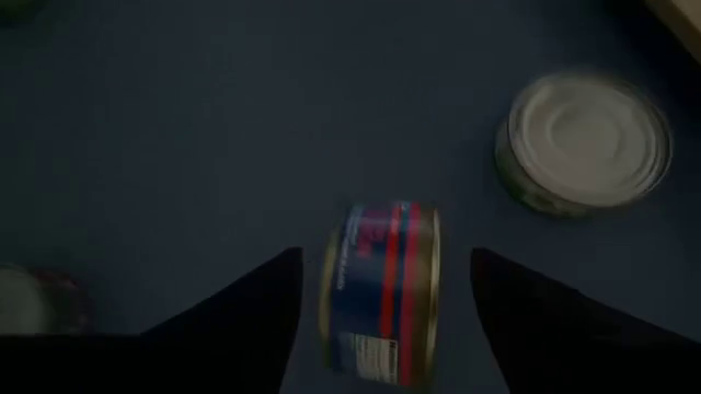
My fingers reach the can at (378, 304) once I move 0.1cm left, 2.6cm down and 1.2cm forward.
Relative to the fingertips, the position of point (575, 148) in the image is higher.
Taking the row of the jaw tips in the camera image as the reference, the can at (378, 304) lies below it.
